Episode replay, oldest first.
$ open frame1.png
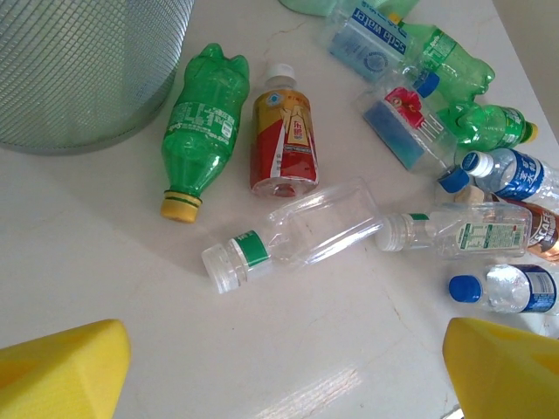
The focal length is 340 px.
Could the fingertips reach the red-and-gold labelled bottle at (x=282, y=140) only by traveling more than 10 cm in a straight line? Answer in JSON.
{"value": true}
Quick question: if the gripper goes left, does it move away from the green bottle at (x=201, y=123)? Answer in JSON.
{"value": false}
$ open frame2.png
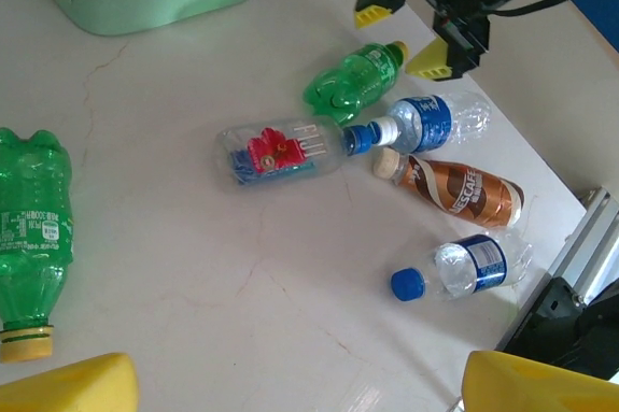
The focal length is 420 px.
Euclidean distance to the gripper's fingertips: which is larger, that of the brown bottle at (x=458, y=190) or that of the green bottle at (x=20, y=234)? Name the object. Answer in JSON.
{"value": "brown bottle"}
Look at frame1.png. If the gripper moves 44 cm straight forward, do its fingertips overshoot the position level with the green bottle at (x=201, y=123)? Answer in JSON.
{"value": true}
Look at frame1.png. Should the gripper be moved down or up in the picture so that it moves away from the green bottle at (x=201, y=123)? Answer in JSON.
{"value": "down"}
